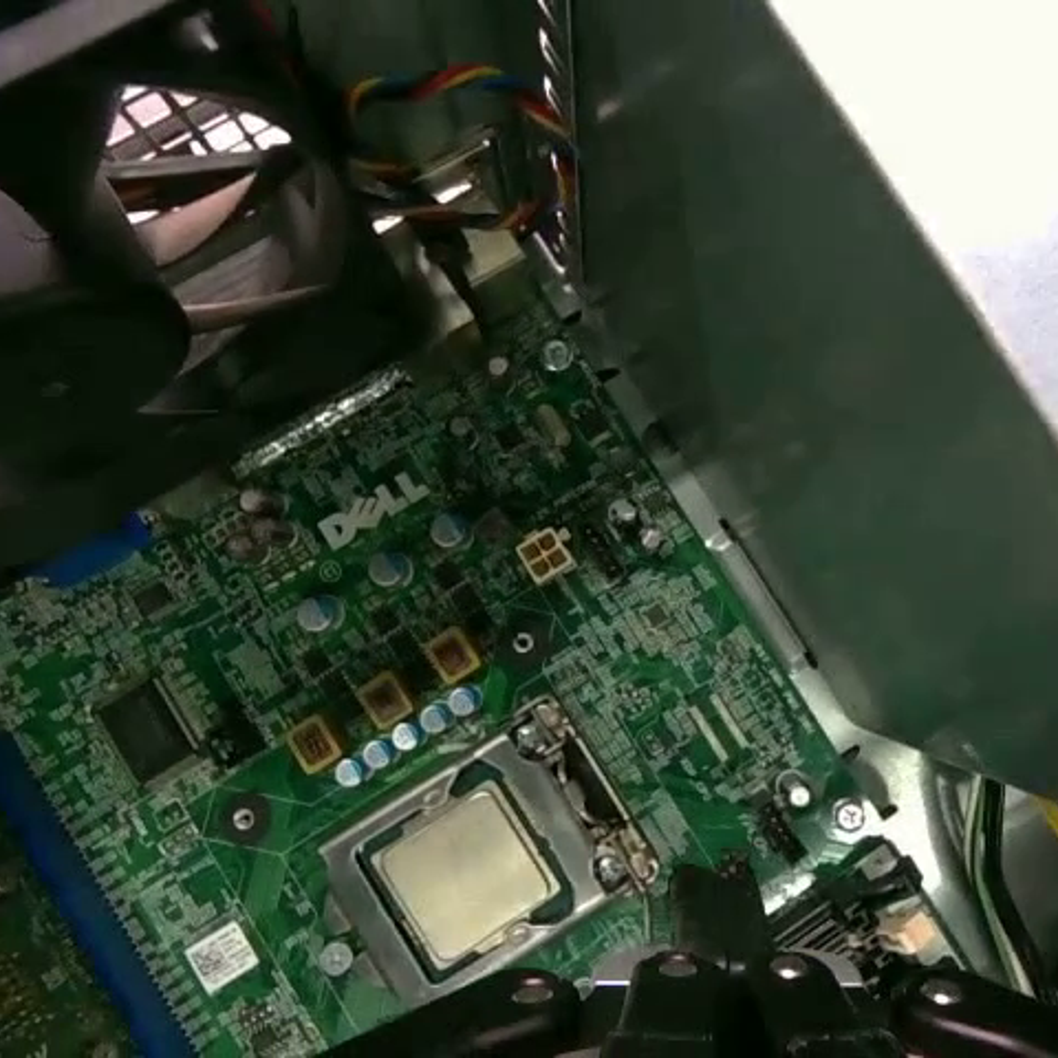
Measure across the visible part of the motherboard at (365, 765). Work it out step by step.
Actual span ≈ 16.5 cm
Edge pixels: (38, 957), (715, 560)
Apparent span = √((715 − 38)² + (957 − 560)²) = 785 px
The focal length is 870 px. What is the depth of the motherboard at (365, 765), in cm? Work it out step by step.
Depth = focal length × actual span / apparent span = 870 × 16.5 / 785 = 18.3 cm
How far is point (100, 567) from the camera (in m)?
0.201
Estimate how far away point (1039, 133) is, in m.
0.077
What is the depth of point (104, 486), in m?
0.151
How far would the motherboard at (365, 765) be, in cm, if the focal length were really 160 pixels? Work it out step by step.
Depth = focal length × actual span / apparent span = 160 × 16.5 / 785 = 3.4 cm
